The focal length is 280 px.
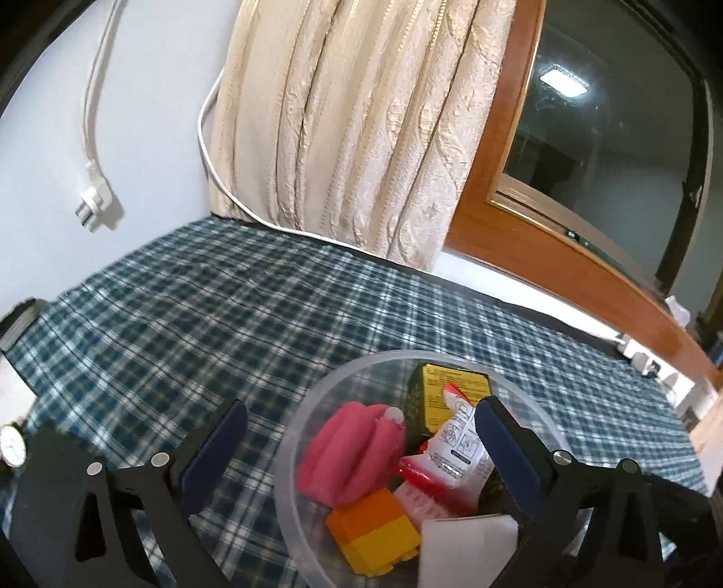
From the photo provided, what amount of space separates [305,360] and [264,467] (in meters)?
0.099

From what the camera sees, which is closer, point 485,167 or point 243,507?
point 243,507

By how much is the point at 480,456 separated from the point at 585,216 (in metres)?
0.645

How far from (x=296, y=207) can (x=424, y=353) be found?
1.048 ft

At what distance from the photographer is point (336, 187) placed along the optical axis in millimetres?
374

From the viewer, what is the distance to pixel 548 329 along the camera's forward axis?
41.7 cm

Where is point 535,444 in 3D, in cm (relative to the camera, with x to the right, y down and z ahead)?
(5.6, 4.1, 7.1)

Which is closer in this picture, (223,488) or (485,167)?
(223,488)

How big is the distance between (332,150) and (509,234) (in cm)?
30.5

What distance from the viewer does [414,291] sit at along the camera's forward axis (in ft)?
1.260

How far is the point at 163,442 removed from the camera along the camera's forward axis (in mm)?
125

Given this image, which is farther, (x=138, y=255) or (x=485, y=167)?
(x=485, y=167)

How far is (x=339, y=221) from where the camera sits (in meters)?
0.416

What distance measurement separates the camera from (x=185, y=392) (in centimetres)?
16.0

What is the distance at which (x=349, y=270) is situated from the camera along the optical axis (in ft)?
1.259

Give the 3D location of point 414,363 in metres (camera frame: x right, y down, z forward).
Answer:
(0.041, 0.036, 0.215)

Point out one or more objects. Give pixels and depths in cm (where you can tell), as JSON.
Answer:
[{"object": "red-and-white sachet", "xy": [452, 452], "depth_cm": 12.8}, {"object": "wristwatch", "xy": [11, 448]}, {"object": "orange-and-yellow brick", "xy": [375, 529], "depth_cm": 10.0}, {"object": "yellow-labelled box", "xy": [437, 383], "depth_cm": 18.7}, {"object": "clear plastic bowl", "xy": [289, 457]}, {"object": "cream curtain", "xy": [362, 127], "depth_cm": 30.9}]

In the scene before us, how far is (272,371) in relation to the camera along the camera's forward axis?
8.00 inches
